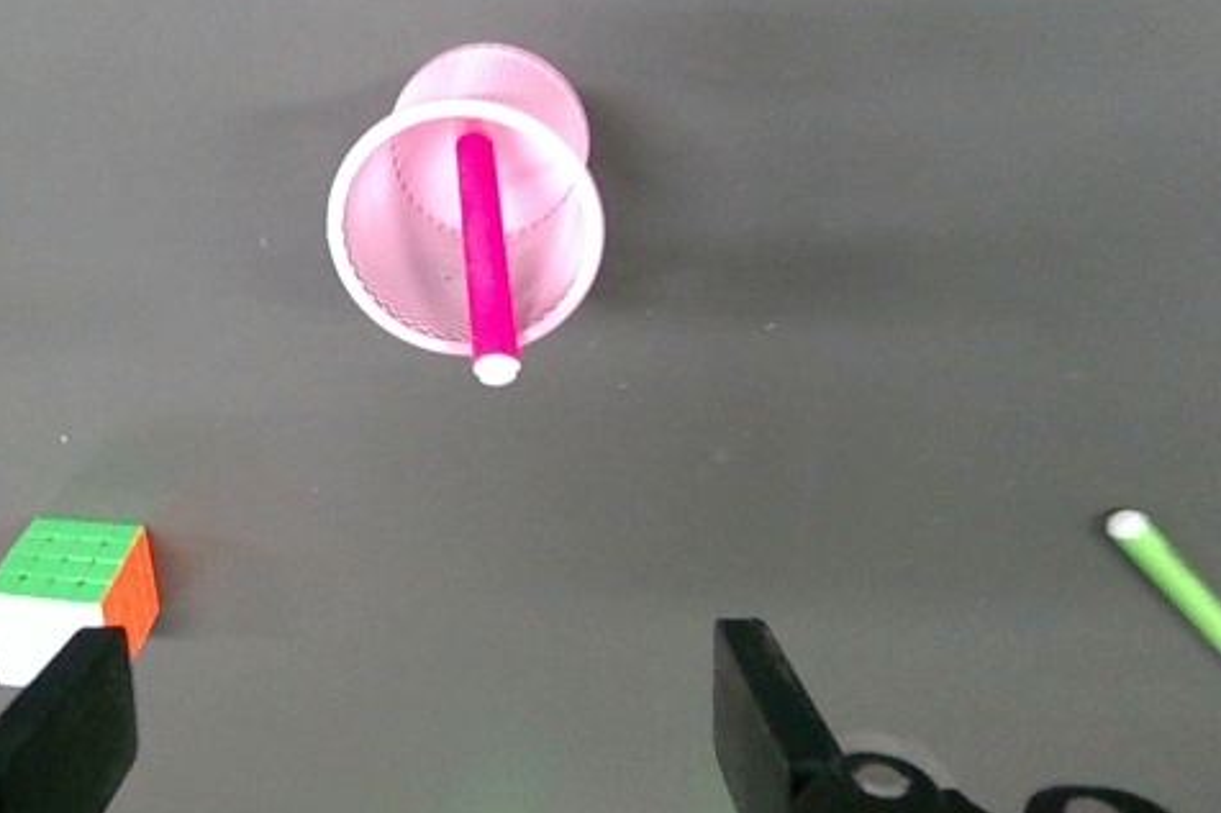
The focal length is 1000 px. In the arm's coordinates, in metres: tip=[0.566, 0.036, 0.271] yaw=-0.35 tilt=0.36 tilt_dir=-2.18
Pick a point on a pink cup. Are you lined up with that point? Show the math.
Pink cup: pixel (445, 273)
Spot straight below the gripper: (506, 281)
Gap right in the picture: about -0.029 m
Gap up in the picture: about -0.023 m
Picture right, in the arm's axes = (cos(yaw), sin(yaw)) = (cos(-0.35), sin(-0.35)) = (0.939, -0.343)
Picture up, in the arm's axes = (-sin(yaw), cos(yaw)) = (0.343, 0.939)
Move = gap right * picture right + gap up * picture up = -0.029 * (0.939, -0.343) + (-0.023) * (0.343, 0.939) = (-0.035, -0.012) m
New position = tip + move = (0.566, 0.036) + (-0.035, -0.012) = (0.531, 0.024) m
Length of the move = sqrt((-0.035)^2 + (-0.012)^2) = 0.037 m
Lined up (within 0.02 m)? 0.037 >= 0.02, so no
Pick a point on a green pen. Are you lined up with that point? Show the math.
Green pen: pixel (1129, 529)
Spot straight below the gripper: (506, 281)
Gap right in the picture: about 0.283 m
Gap up in the picture: about -0.166 m
Picture right, in the arm's axes = (cos(yaw), sin(yaw)) = (cos(-0.35), sin(-0.35)) = (0.939, -0.343)
Picture up, in the arm's axes = (-sin(yaw), cos(yaw)) = (0.343, 0.939)
Move = gap right * picture right + gap up * picture up = 0.283 * (0.939, -0.343) + (-0.166) * (0.343, 0.939) = (0.209, -0.253) m
New position = tip + move = (0.566, 0.036) + (0.209, -0.253) = (0.775, -0.217) m
Length of the move = sqrt(0.209^2 + (-0.253)^2) = 0.328 m
Lined up (within 0.02 m)? 0.328 >= 0.02, so no
